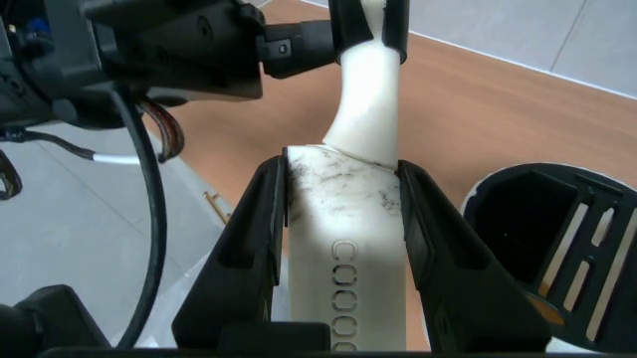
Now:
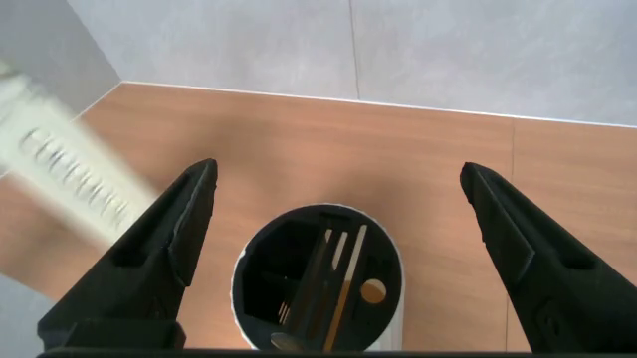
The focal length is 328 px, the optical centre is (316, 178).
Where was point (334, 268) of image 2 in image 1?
[598, 244]
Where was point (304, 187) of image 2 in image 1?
[465, 150]
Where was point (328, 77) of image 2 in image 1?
[528, 35]
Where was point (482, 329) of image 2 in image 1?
out of view
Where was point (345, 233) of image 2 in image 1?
[612, 210]
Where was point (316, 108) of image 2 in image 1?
[492, 69]
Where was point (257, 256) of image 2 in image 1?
[489, 201]
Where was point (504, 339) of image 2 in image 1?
out of view
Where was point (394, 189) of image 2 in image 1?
hidden
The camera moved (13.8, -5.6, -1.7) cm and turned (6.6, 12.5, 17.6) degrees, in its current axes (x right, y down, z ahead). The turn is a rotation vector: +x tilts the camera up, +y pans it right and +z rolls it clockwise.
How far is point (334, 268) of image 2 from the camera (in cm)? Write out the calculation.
Match in image 1: (598, 244)
Lens distortion: small
With the camera's turn undone = (598, 244) rotated by (-6.6, -12.5, -17.6) degrees = (506, 203)
Disparity in x = 506 − 334 = 172 px
Pixels from centre = 506 − 316 = 190 px
Depth = (focal length × move right − pixels from centre × move ahead) ÷ disparity = (328 × 13.8 − 190 × (-1.7)) ÷ 172 = (4526.4 − (-323)) ÷ 172 = 4849.4 ÷ 172 = 28.2 cm
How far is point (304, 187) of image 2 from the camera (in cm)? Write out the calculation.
Match in image 1: (465, 150)
Lens distortion: small
With the camera's turn undone = (465, 150) rotated by (-6.6, -12.5, -17.6) degrees = (377, 158)
Disparity in x = 377 − 304 = 73 px
Pixels from centre = 377 − 316 = 61 px
Depth = (focal length × move right − pixels from centre × move ahead) ÷ disparity = (328 × 13.8 − 61 × (-1.7)) ÷ 73 = (4526.4 − (-103.7)) ÷ 73 = 4630.1 ÷ 73 = 63.4 cm
